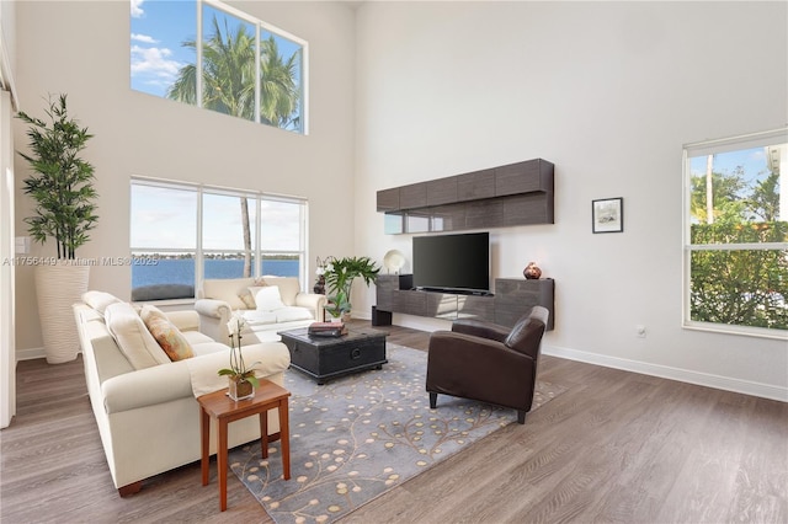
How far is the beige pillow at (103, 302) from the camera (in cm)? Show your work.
Endpoints: (81, 297), (121, 301)
True span ≈ 29.2 cm
Apparent span = √((121 - 81)² + (301 - 297)²) = 40 px
Focal length ≈ 370 px
Distance = focal length × true span / apparent span = 370 × 29.2 / 40 = 270.1 cm
